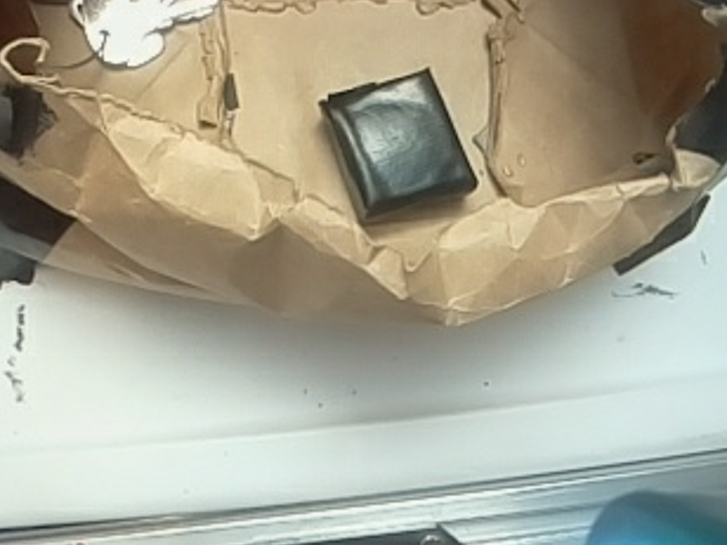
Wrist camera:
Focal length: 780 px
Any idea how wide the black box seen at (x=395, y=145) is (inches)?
For the black box seen at (x=395, y=145), the width is 1.7 inches.
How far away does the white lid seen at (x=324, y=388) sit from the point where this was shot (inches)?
Seen from the camera, the white lid seen at (x=324, y=388) lies at a depth of 11.4 inches.
